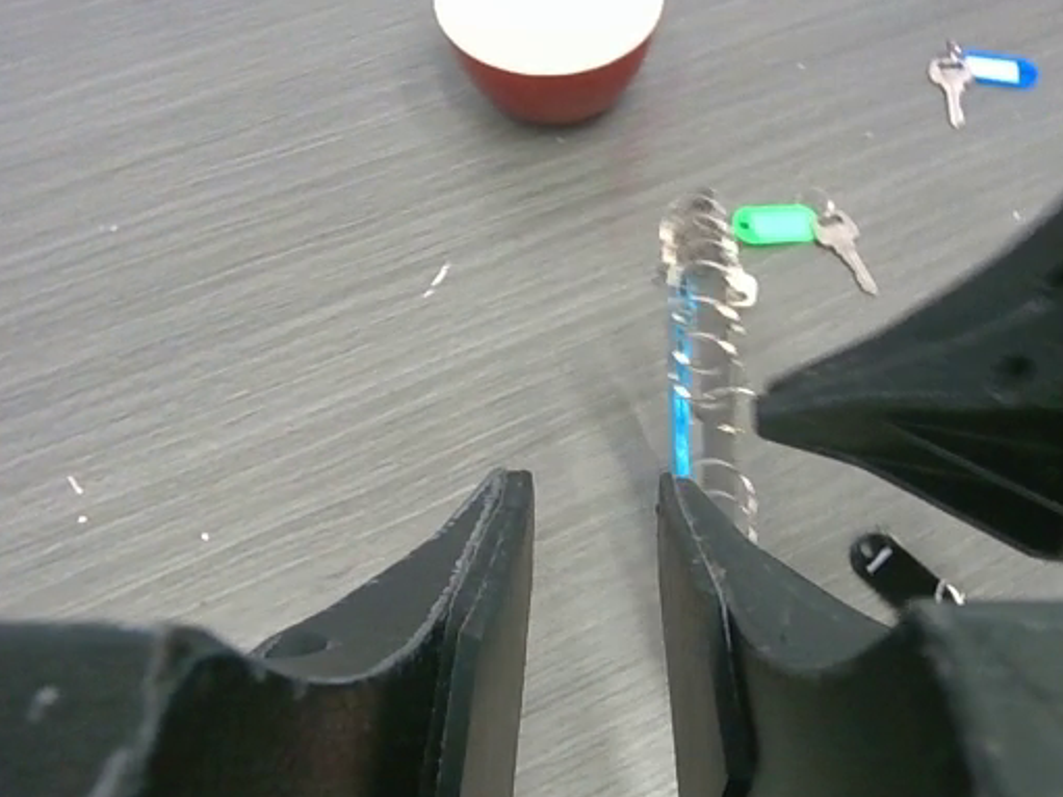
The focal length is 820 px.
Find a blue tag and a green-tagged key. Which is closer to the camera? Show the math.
Blue tag: at (995, 69), depth ≈ 48.2 cm
Green-tagged key: at (760, 223), depth ≈ 42.1 cm
Compare the depths: 42.1 < 48.2
Answer: green-tagged key
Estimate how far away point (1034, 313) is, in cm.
14.7
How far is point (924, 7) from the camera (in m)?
0.51
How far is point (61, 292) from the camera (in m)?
0.40
